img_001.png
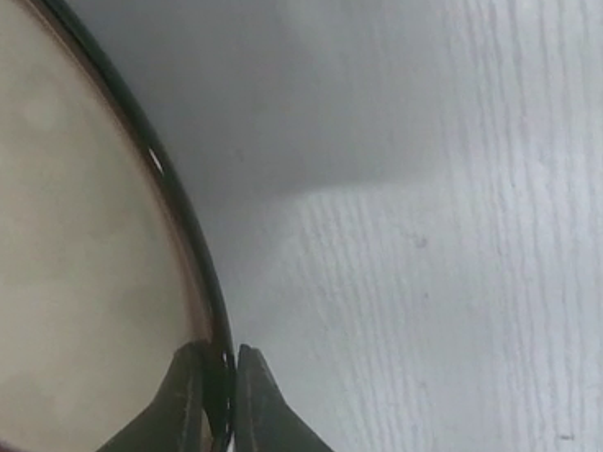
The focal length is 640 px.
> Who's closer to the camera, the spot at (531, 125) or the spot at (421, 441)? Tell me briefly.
Pretty sure it's the spot at (531, 125).
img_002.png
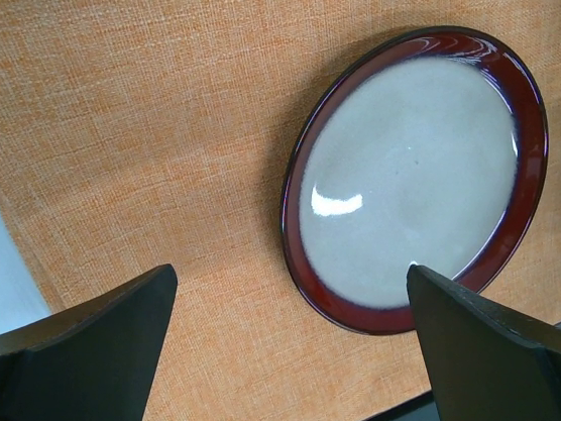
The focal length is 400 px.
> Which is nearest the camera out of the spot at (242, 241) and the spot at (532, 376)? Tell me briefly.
That's the spot at (532, 376).
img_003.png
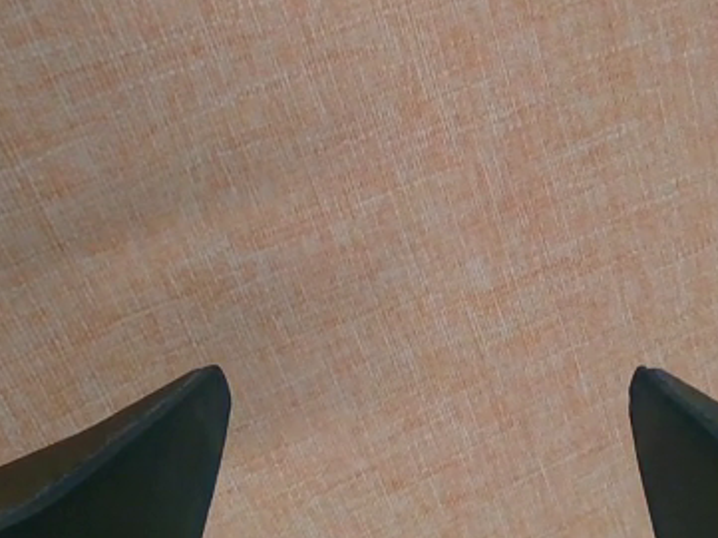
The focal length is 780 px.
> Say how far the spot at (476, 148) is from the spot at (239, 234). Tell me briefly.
approx 3.4 inches
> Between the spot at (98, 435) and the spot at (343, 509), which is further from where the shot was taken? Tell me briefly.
The spot at (343, 509).
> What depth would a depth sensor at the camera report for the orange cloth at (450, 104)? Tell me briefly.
10.5 inches or so.
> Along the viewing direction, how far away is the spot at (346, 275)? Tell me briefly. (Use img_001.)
The spot at (346, 275) sits about 7.6 inches away.
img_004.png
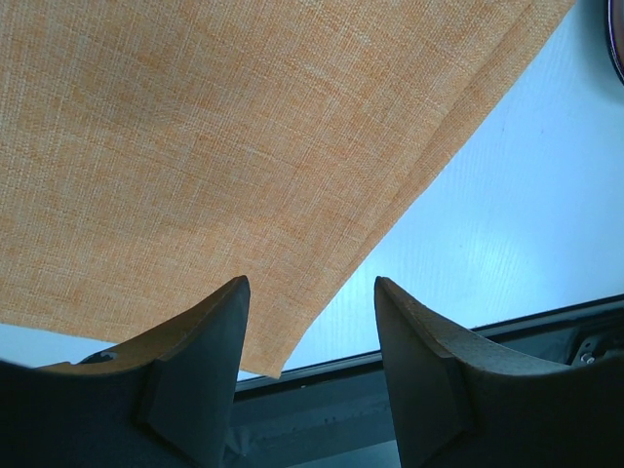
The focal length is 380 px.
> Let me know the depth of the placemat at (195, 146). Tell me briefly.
I'd say 8.4 inches.
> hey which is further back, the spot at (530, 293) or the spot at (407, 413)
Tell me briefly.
The spot at (530, 293) lies farther out.
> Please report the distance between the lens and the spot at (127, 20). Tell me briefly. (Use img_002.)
Estimated at 7.1 inches.
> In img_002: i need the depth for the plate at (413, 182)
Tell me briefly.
Depth: 10.1 inches.
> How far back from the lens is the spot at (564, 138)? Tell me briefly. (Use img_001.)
About 6.7 inches from the camera.
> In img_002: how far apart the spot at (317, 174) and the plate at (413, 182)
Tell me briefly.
About 2.8 inches apart.
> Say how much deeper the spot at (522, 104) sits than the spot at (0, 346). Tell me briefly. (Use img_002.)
It's 7.2 inches deeper.
